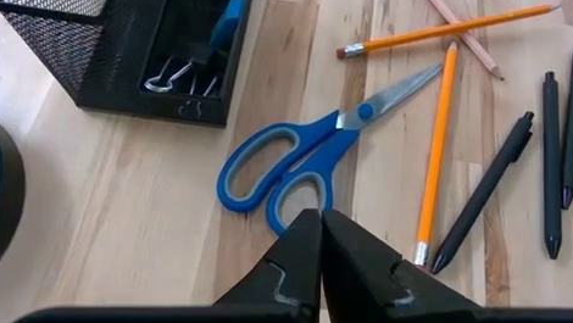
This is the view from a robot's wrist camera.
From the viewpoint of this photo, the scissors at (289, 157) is 10.2 inches away.
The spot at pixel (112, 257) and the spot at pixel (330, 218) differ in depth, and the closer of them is the spot at pixel (330, 218).
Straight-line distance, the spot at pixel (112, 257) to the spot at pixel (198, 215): 2.2 inches.
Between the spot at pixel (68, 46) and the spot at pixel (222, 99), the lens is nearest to the spot at pixel (68, 46).
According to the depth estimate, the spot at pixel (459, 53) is 12.1 inches from the camera.
